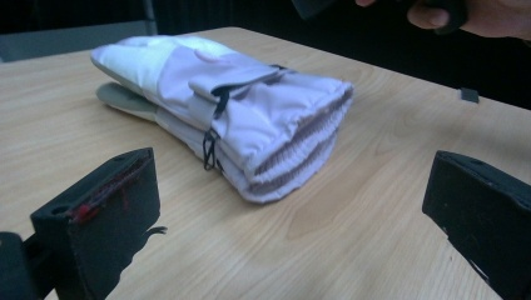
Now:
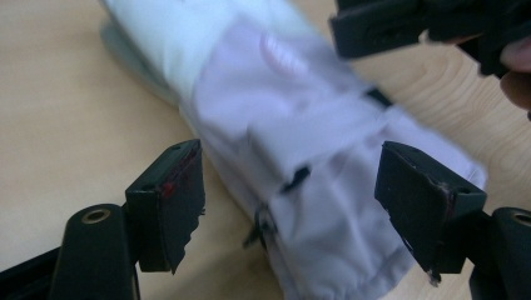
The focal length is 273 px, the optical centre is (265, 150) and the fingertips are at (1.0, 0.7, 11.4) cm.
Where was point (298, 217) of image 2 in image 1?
[228, 121]
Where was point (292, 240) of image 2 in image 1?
[226, 134]
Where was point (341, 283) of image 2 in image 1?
[259, 143]
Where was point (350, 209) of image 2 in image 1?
[263, 115]
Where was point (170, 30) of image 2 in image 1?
[140, 61]
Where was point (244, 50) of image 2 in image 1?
[186, 58]
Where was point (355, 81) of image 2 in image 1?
[262, 63]
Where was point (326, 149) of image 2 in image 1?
[236, 81]
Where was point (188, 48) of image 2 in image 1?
[152, 66]
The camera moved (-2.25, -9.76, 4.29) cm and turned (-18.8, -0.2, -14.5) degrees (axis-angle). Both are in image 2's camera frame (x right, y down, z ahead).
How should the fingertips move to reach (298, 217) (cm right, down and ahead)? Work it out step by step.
In image 1: (228, 121)
Lens distortion: small
Corrected for the turn = (228, 121) rotated by (18.8, 0.2, 14.5) degrees = (247, 15)
Shift in y = 15 − 217 = -202 px
Pixels from centre = 15 − 150 = -135 px
Depth = (focal length × move down − pixels from centre × move ahead) / shift = (273 × (-9.76) − (-135) × 4.29) / (-202) = (-2664.48 − (-579.15)) / (-202) = -2085.33 / (-202) = 10.3 cm
Right of the camera = (x − centre x) × depth / focal length = (298 − 265) × 10.3 / 273 = 1.2 cm
Down from the camera = (y − centre y) × depth / focal length = (217 − 150) × 10.3 / 273 = 2.5 cm
From the fingertips = (right, down, depth) − fingertips = (1.2, 2.5, 10.3) − (1.0, 0.7, 11.4) = (0.2, 1.8, -1.1) cm
Between the fingers? maybe
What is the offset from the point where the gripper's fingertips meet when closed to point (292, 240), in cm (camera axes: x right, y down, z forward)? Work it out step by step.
In image 1: (226, 134)
Lens distortion: small
Corrected for the turn = (226, 134) rotated by (18.8, 0.2, 14.5) degrees = (241, 30)
Shift in y = 30 − 240 = -210 px
Pixels from centre = 30 − 150 = -120 px
Depth = (focal length × move down − pixels from centre × move ahead) / shift = (273 × (-9.76) − (-120) × 4.29) / (-210) = (-2664.48 − (-514.8)) / (-210) = -2149.68 / (-210) = 10.2 cm
Right of the camera = (x − centre x) × depth / focal length = (292 − 265) × 10.2 / 273 = 1.0 cm
Down from the camera = (y − centre y) × depth / focal length = (240 − 150) × 10.2 / 273 = 3.4 cm
From the fingertips = (right, down, depth) − fingertips = (1.0, 3.4, 10.2) − (1.0, 0.7, 11.4) = (0.0, 2.7, -1.2) cm
Between the fingers? no
